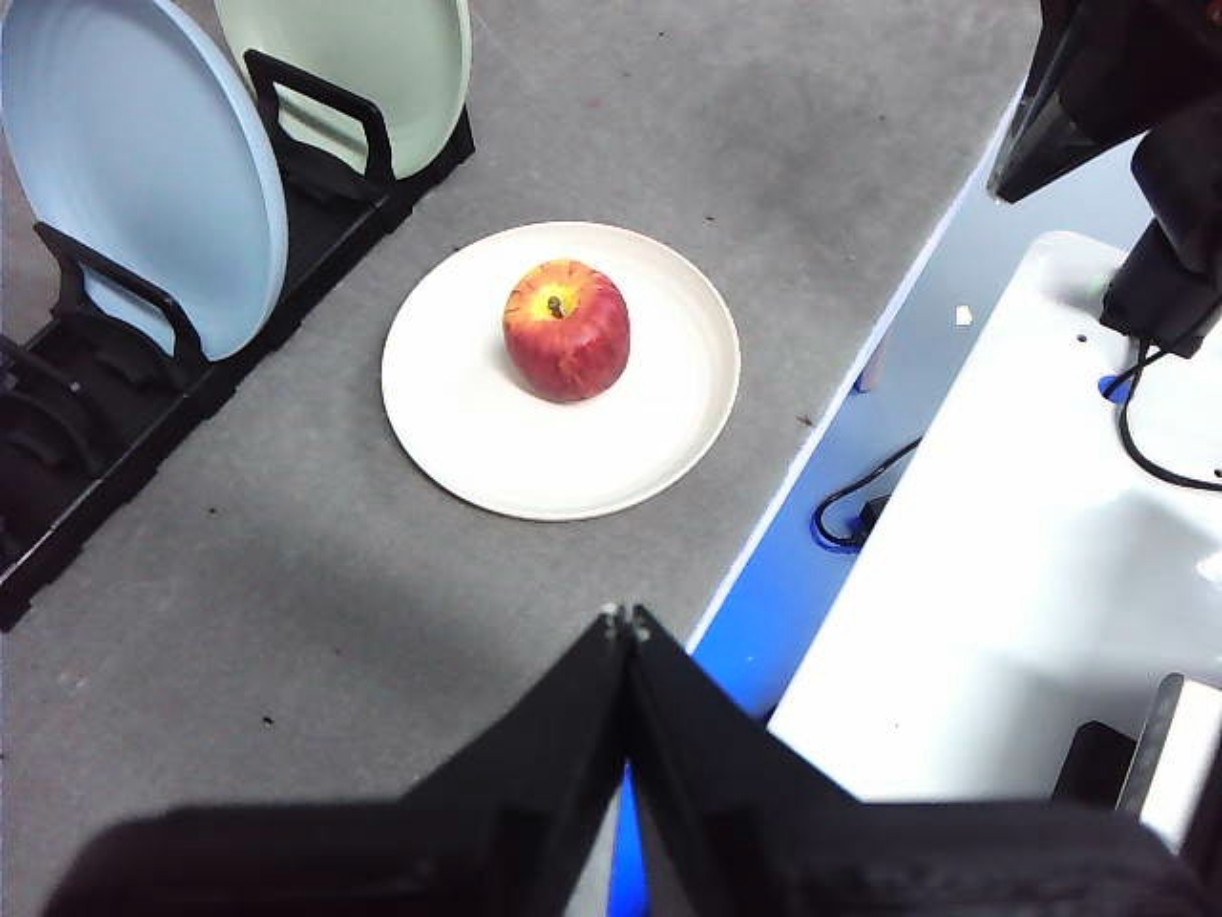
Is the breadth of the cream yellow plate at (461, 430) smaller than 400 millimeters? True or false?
true
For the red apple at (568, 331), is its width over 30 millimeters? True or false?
true
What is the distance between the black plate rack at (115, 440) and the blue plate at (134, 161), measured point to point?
153 millimeters
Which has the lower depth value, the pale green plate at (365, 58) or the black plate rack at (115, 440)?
the black plate rack
